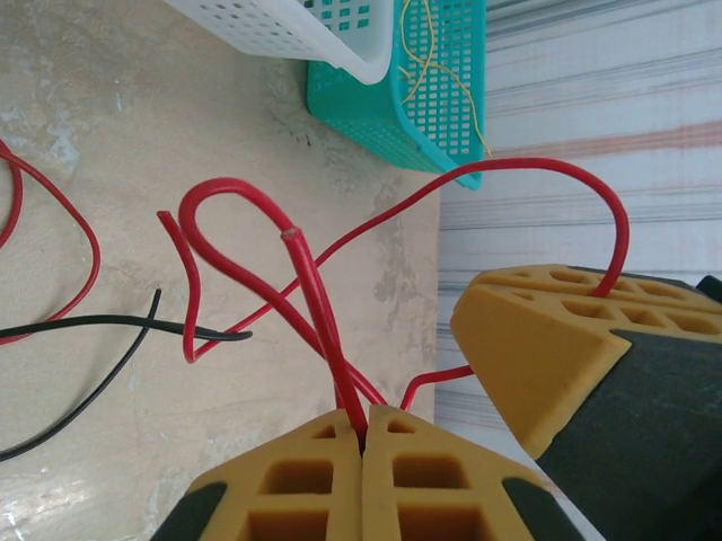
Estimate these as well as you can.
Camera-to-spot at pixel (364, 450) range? 7.4 cm
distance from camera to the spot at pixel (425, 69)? 52.5 cm
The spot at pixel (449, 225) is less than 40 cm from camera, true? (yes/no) no
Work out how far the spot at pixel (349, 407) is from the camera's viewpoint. 7.9 cm
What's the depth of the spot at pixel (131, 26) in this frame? 25.3 cm
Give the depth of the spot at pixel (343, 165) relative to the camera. 45.9 cm
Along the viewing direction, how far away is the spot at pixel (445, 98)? 55.0 cm
